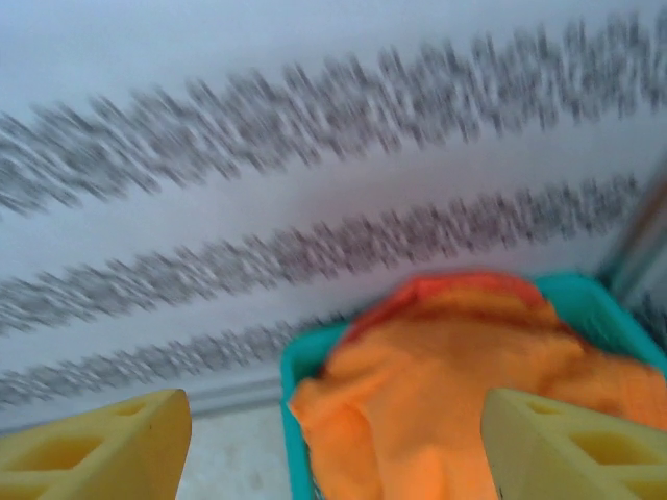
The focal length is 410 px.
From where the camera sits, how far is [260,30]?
0.231m

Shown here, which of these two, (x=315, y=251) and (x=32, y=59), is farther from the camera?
(x=315, y=251)

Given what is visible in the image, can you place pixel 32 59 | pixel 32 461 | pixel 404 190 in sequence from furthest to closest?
pixel 404 190 > pixel 32 59 > pixel 32 461

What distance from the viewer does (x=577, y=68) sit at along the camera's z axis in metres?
0.273

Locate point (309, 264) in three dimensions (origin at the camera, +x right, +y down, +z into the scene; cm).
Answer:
(-2.3, 0.9, 37.9)

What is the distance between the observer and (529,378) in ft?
1.121

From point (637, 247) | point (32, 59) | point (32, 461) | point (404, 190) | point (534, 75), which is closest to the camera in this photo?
point (32, 461)

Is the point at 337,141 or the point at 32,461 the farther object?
the point at 337,141

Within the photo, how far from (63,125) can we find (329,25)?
0.577 feet

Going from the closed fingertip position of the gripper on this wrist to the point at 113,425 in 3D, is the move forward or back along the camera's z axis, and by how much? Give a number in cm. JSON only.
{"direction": "back", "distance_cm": 2.1}

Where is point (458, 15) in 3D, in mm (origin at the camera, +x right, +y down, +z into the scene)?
(73, -141, 239)

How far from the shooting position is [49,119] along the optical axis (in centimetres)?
25.0

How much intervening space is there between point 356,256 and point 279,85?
175 millimetres

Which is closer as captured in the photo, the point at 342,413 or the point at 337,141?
the point at 337,141

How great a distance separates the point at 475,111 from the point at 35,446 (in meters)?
0.297

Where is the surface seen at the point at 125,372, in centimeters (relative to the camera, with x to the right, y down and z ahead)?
(-23.8, 13.5, 46.6)

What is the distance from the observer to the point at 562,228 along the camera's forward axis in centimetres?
39.4

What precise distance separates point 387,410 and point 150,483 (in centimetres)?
28.2

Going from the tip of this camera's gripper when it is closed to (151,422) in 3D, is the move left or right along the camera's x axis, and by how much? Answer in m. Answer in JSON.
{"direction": "left", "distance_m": 0.034}

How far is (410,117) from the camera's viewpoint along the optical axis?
0.284m

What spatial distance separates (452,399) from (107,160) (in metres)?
0.304

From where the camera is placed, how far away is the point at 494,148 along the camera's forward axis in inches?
12.33

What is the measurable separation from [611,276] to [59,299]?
55.1cm

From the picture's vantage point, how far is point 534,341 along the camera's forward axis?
13.83 inches

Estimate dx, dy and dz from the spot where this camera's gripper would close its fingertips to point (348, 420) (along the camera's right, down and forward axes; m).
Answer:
(0.012, 0.108, 0.260)

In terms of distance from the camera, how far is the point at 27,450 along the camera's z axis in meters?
0.065

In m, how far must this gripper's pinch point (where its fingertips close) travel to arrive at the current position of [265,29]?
0.217
